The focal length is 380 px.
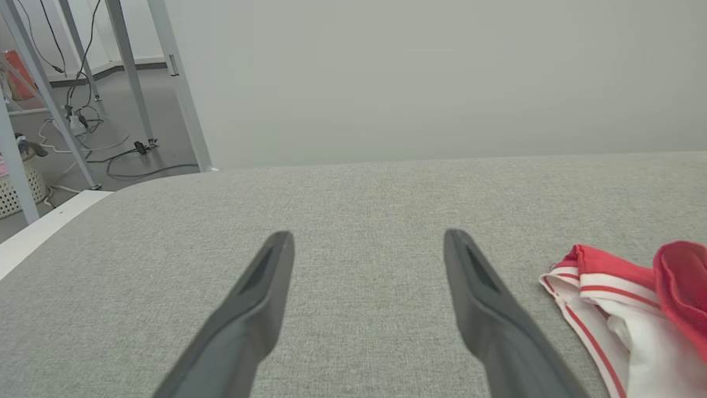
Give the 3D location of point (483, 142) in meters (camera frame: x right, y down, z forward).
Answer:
(0.230, -0.101, 0.676)

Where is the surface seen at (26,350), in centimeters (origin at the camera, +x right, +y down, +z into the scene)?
(-22.8, 10.5, 25.2)

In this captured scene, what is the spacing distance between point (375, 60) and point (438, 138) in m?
0.173

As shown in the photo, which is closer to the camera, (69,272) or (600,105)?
(69,272)

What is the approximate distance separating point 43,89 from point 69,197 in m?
0.345

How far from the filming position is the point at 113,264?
32.6cm

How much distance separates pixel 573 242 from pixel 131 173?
4.833 ft

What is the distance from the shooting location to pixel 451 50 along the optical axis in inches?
23.72

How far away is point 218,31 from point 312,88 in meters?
0.173

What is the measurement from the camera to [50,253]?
364 mm

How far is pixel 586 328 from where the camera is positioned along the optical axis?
22.4cm

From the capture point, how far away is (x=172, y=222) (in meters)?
0.374

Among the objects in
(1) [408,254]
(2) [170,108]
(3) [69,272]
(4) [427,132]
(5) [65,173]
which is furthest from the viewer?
(2) [170,108]

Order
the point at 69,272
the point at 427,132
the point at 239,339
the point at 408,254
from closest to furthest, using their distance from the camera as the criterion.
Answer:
1. the point at 239,339
2. the point at 408,254
3. the point at 69,272
4. the point at 427,132

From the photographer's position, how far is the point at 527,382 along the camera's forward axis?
2.48 inches

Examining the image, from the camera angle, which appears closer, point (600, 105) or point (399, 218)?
point (399, 218)

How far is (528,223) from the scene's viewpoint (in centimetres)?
31.7

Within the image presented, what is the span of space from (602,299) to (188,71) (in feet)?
2.243

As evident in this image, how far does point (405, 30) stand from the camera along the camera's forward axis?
1.951 ft

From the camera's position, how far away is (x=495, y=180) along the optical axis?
1.290 feet

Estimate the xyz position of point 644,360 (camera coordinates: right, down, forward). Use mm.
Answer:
(147, 81, 183)

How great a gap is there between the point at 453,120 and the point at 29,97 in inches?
120.56
